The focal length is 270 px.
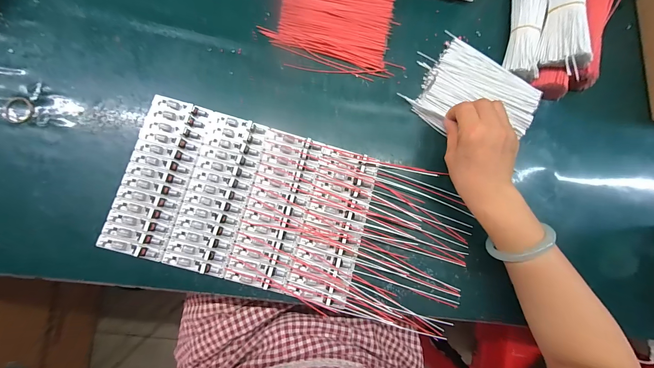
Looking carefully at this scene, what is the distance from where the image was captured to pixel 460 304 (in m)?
0.353

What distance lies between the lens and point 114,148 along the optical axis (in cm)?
33.9

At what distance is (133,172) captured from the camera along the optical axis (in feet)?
1.101

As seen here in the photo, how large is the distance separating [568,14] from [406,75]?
0.217 meters

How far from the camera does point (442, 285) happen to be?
1.160 ft

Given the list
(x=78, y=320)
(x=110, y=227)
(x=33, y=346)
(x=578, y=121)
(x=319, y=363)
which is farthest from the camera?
(x=78, y=320)

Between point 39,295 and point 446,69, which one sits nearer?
point 446,69

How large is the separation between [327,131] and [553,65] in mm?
316

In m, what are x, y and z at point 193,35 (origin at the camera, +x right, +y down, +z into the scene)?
(-0.176, -0.195, 0.361)

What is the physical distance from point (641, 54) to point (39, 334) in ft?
4.640

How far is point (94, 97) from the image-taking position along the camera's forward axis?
34.1cm

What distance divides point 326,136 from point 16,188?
377mm

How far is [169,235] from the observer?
0.330m

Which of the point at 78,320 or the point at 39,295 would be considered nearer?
the point at 39,295

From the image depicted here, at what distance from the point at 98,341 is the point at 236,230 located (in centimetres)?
102.9

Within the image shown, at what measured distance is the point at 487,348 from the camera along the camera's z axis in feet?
2.091

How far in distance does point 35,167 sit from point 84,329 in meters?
0.816

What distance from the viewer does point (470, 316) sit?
1.157 ft

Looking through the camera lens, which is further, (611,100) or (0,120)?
(611,100)

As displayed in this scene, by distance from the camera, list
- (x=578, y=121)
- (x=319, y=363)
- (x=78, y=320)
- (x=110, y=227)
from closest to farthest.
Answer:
(x=110, y=227)
(x=319, y=363)
(x=578, y=121)
(x=78, y=320)

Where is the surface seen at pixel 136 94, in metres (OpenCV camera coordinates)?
(-0.241, -0.113, 0.347)

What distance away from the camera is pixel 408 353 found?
41.7 cm

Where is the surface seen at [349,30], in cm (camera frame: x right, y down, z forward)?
(3.0, -20.9, 37.4)
